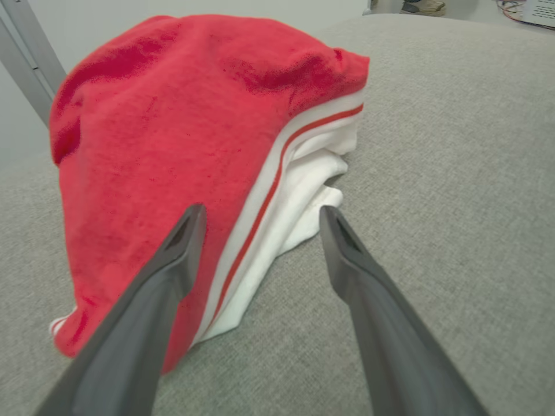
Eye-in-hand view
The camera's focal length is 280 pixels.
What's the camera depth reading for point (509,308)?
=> 13.0cm.
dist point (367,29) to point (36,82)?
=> 55.9cm.
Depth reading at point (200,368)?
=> 11.2cm.
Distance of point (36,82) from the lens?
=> 43.9cm.
